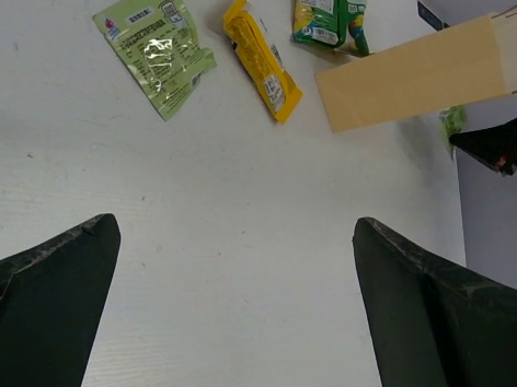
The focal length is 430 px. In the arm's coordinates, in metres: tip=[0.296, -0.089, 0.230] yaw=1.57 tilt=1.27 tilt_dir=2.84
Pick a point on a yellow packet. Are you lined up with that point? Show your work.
Yellow packet: pixel (261, 58)
Going straight down, the gripper lands at: (30, 257)
Gap right in the image ≈ 0.191 m
Gap up in the image ≈ 0.218 m
Image right, in the arm's axes = (cos(yaw), sin(yaw)) = (cos(1.57), sin(1.57)) = (0.001, 1.000)
Image up, in the arm's axes = (-sin(yaw), cos(yaw)) = (-1.000, 0.001)
Move = gap right * image right + gap up * image up = 0.191 * (0.001, 1.000) + 0.218 * (-1.000, 0.001) = (-0.218, 0.191) m
Target = tip + move = (0.296, -0.089) + (-0.218, 0.191) = (0.078, 0.102) m
Length of the move = sqrt((-0.218)^2 + 0.191^2) = 0.290 m
Lined up (within 0.02 m)? 0.290 >= 0.02, so no
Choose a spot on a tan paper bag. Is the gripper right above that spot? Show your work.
Tan paper bag: pixel (478, 60)
Going straight down, the gripper lands at: (30, 257)
Gap right in the image ≈ 0.325 m
Gap up in the image ≈ 0.199 m
Image right, in the arm's axes = (cos(yaw), sin(yaw)) = (cos(1.57), sin(1.57)) = (0.001, 1.000)
Image up, in the arm's axes = (-sin(yaw), cos(yaw)) = (-1.000, 0.001)
Move = gap right * image right + gap up * image up = 0.325 * (0.001, 1.000) + 0.199 * (-1.000, 0.001) = (-0.199, 0.325) m
Target = tip + move = (0.296, -0.089) + (-0.199, 0.325) = (0.097, 0.236) m
Length of the move = sqrt((-0.199)^2 + 0.325^2) = 0.381 m
Lined up (within 0.02 m)? 0.381 >= 0.02, so no
